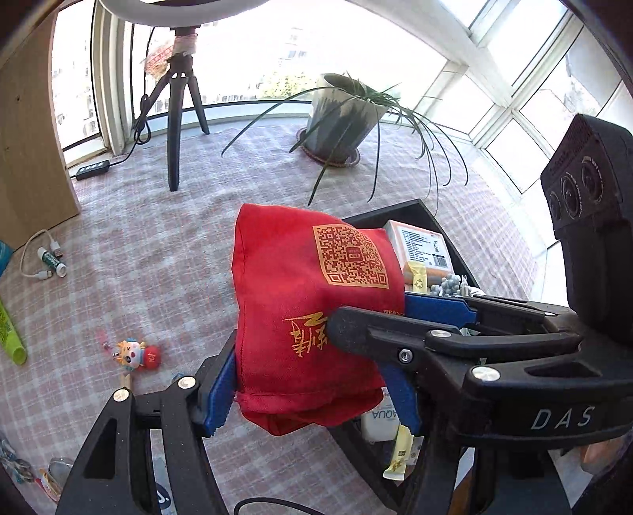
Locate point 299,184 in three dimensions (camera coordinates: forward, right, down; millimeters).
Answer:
(386, -24, -137)

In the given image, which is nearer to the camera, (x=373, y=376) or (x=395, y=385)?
(x=395, y=385)

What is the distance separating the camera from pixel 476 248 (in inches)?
19.78

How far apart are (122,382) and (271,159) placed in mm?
400

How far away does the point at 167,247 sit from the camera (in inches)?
10.50

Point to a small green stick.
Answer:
(51, 261)

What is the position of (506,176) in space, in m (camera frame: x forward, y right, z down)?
(0.977, 1.080, -0.509)

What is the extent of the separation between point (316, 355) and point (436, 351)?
0.177ft

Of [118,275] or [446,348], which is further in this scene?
[118,275]

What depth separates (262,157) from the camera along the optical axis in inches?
15.33

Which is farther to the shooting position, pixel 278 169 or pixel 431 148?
pixel 431 148

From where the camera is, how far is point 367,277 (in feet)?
0.386

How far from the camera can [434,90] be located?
57.0 centimetres

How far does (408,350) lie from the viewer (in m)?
0.077

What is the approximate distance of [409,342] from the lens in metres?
0.078

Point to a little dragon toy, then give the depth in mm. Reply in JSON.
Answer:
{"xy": [135, 352], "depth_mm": 187}

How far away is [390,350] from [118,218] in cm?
36.0

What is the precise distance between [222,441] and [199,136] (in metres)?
0.468

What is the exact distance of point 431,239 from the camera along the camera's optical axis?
36.5 cm

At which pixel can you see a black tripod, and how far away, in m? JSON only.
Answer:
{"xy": [177, 115], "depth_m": 0.222}

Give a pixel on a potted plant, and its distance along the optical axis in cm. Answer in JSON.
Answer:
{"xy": [344, 119], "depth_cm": 34.5}
